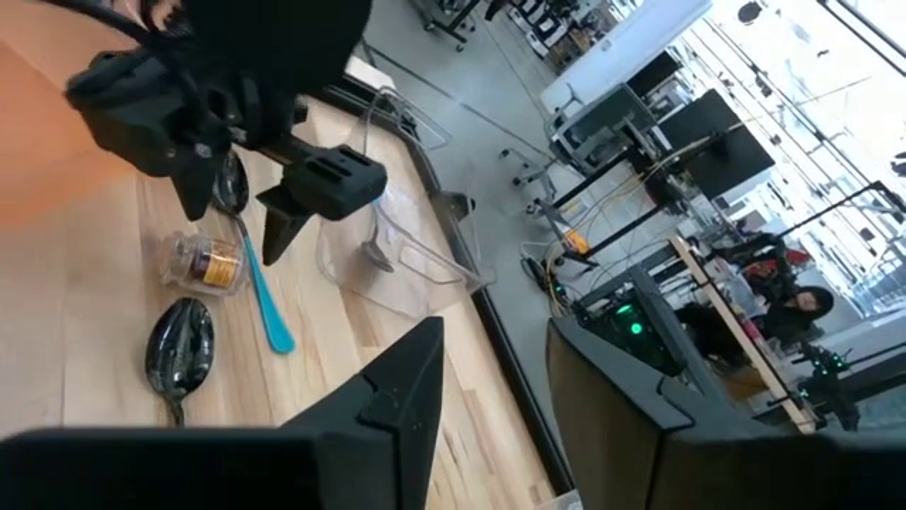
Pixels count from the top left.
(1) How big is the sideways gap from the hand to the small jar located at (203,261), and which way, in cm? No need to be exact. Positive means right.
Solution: -19
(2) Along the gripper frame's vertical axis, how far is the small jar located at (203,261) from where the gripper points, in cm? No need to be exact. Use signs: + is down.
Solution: 6
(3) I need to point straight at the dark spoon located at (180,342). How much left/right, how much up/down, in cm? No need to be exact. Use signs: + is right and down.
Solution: [-19, 10]
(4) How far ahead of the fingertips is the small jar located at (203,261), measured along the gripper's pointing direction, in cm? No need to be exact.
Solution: 21
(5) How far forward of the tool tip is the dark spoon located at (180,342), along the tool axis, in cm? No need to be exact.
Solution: 17
